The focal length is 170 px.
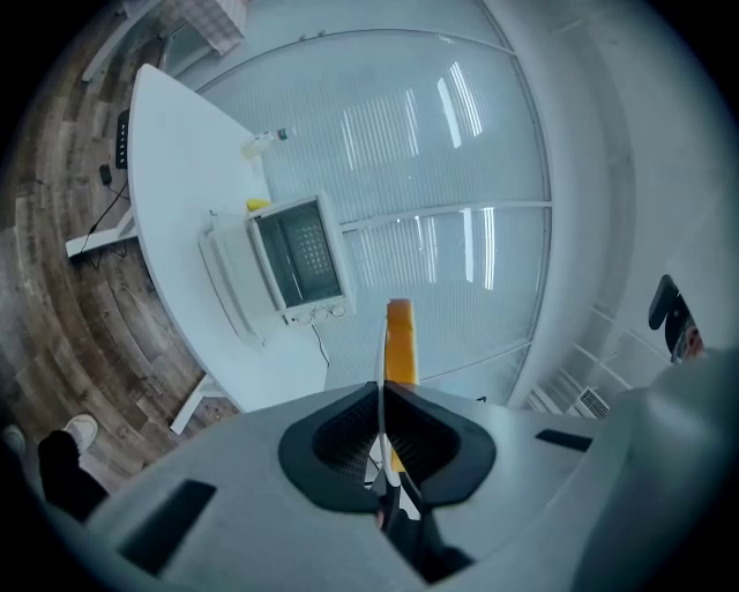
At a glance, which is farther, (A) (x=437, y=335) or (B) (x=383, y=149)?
(A) (x=437, y=335)

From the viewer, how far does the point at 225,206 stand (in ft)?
1.217

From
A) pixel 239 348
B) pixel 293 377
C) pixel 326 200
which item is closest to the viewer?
pixel 239 348

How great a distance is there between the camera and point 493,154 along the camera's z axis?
2.105 feet

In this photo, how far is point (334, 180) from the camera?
668 mm

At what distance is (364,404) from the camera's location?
83mm

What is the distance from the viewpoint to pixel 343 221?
74.0 centimetres

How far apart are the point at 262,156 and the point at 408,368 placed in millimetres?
981

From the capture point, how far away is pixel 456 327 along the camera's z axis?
3.333 feet

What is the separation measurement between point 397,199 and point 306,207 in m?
0.416

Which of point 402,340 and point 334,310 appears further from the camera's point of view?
point 334,310

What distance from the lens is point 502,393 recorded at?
1400 millimetres

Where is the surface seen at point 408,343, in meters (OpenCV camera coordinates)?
(0.024, 0.033, 0.120)

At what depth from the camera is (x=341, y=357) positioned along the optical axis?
102.6cm

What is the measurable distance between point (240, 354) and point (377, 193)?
2.529 ft

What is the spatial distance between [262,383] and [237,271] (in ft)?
1.029

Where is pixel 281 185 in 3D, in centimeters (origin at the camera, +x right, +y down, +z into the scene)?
(-41.4, -49.8, 64.8)
